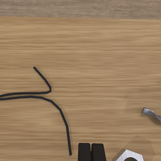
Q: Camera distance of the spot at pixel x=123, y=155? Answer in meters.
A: That's 0.176 meters.
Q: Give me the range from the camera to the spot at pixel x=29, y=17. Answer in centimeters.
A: The spot at pixel x=29, y=17 sits about 26.0 centimeters away.
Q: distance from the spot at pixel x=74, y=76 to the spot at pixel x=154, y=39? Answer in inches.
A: It comes to 5.8 inches.
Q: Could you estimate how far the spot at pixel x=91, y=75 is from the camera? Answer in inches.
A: Roughly 8.9 inches.
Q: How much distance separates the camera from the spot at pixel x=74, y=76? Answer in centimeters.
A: Roughly 22.6 centimeters from the viewpoint.
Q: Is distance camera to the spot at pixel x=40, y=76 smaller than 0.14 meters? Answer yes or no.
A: no
